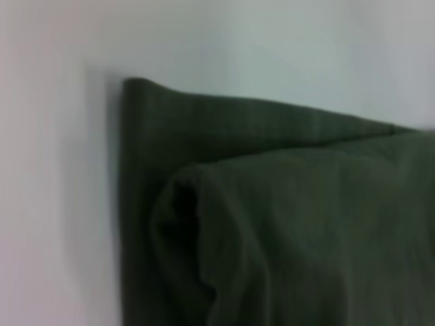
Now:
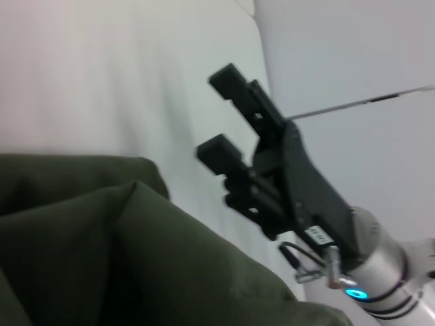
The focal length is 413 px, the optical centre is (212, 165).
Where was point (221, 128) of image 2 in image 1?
out of view
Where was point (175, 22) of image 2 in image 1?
out of view
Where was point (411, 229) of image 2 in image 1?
out of view
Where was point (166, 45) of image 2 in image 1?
out of view
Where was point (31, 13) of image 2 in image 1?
[400, 21]
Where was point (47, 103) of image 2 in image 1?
[406, 79]
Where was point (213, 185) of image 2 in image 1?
out of view
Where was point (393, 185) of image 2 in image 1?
out of view
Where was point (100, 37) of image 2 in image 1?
[424, 36]
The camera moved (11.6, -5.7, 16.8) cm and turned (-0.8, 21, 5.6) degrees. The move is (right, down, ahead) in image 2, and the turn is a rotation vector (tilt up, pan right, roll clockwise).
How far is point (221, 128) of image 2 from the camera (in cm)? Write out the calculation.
Same point in image 1: out of view, so can't triangulate
Depth ~ 47.6 cm
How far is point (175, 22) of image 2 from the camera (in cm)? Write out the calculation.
Same point in image 1: out of view, so can't triangulate
Depth ~ 41.3 cm
